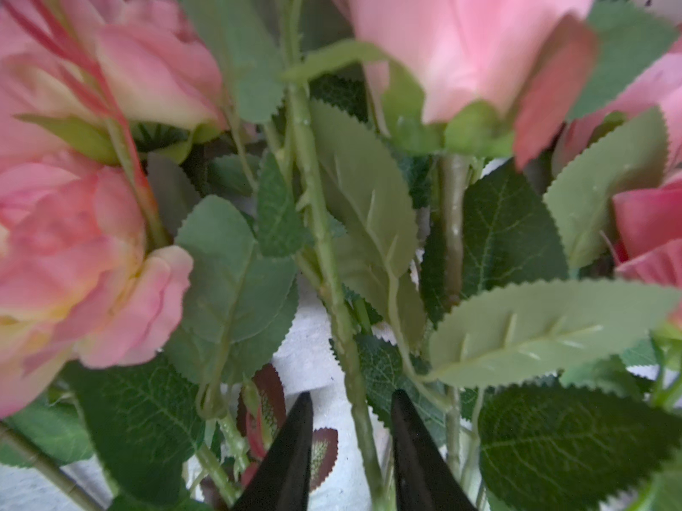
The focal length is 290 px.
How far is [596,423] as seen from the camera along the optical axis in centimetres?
6.8

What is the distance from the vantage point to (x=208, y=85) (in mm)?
76

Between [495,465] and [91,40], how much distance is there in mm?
152

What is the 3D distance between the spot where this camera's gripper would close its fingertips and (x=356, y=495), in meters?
0.080

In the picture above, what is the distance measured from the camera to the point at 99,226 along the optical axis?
0.071m

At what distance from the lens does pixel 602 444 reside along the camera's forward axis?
66 millimetres

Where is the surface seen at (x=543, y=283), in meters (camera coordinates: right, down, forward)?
(0.043, 0.005, 0.059)

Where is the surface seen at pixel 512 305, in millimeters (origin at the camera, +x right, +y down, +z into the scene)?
(38, 10, 62)

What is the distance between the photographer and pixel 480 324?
66mm

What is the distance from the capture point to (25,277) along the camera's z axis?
6.5 centimetres

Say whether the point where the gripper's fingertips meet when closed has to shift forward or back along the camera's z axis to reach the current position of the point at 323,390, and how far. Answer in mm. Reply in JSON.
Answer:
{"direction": "forward", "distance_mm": 42}

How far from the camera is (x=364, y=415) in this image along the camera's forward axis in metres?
0.083

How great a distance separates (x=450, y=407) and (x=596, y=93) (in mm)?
95

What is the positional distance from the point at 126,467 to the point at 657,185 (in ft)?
0.601

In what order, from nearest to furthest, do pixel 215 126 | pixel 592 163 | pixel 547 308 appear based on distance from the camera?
pixel 547 308, pixel 215 126, pixel 592 163

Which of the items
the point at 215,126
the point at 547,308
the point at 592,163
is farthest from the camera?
the point at 592,163

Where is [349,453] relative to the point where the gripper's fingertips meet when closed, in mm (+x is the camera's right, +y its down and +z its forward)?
(-1, 43, 46)

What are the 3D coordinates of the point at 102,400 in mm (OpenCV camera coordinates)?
(-61, 35, 77)

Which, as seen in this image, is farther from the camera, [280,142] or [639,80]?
[639,80]

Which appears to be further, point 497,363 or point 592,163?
point 592,163

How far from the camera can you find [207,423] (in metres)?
0.101

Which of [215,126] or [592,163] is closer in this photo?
[215,126]

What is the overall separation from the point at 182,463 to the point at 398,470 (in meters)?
0.065

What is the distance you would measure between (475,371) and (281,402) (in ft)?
0.286

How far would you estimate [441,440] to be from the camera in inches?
3.79

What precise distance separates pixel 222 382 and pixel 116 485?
1.20 inches

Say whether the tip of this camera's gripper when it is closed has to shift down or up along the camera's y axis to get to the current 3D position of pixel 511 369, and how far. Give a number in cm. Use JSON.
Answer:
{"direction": "up", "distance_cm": 2.2}
